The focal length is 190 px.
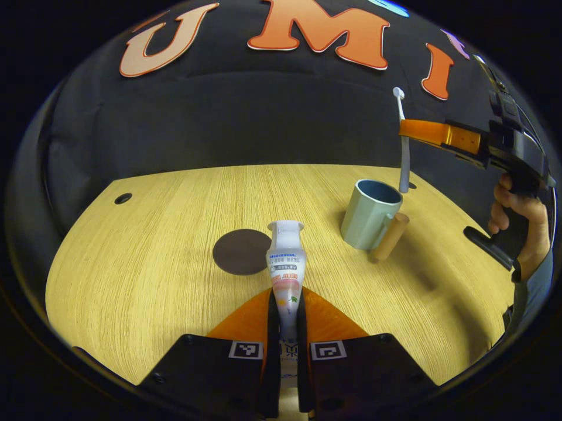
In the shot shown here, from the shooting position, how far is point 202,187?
51.0cm

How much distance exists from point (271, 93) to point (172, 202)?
1.406 feet

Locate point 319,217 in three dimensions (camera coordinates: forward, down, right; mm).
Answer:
(429, 19, 89)

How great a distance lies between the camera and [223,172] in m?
0.577

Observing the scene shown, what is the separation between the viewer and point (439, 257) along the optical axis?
1.060 feet

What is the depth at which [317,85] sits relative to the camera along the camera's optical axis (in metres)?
0.402

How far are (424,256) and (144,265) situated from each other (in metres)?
0.606

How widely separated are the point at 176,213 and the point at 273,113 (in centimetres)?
39.5

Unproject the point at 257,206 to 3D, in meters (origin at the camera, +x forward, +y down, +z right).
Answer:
(0.452, -0.011, -0.056)

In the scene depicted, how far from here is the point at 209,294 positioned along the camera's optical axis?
0.259 m

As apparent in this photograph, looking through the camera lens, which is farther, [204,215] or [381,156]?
[381,156]

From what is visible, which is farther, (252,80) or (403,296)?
(252,80)

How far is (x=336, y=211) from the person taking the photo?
449 mm

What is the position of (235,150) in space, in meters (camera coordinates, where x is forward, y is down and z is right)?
(0.534, -0.208, -0.141)

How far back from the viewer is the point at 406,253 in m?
0.338

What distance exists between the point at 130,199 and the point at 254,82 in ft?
1.744

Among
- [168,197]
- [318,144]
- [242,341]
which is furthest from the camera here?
[318,144]

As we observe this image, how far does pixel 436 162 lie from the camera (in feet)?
2.043

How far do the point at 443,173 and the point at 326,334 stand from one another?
974 mm

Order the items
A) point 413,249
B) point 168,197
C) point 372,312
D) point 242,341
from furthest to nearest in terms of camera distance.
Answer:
1. point 168,197
2. point 413,249
3. point 372,312
4. point 242,341

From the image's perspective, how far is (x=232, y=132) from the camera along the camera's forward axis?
0.483 meters

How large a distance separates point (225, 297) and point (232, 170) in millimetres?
457

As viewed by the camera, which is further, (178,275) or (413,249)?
(413,249)
